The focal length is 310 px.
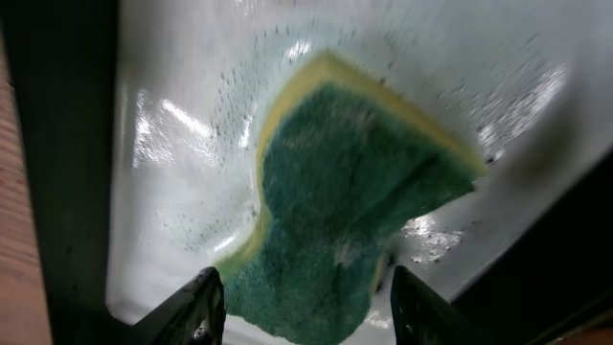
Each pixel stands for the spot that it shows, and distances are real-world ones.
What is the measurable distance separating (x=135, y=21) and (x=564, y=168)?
168 millimetres

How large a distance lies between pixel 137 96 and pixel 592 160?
17.5 centimetres

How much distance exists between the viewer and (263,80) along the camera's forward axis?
4.42 inches

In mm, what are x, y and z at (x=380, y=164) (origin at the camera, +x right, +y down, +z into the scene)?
(23, -3, 98)

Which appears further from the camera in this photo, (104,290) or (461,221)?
(104,290)

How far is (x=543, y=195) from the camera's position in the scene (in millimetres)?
126

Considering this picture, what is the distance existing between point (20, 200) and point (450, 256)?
0.216 meters

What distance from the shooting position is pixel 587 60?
102mm

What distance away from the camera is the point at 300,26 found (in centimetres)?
10.2

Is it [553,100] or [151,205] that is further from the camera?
[151,205]

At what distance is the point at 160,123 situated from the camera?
124mm

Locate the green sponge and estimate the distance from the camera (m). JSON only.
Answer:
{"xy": [354, 192], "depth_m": 0.101}

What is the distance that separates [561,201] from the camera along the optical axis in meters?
0.124

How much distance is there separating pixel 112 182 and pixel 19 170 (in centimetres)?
4.7

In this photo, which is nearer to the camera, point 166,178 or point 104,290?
point 166,178

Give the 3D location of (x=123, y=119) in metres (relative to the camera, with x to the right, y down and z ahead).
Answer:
(-0.074, -0.022, 0.125)

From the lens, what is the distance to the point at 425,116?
0.115 meters

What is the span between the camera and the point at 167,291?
18.3cm
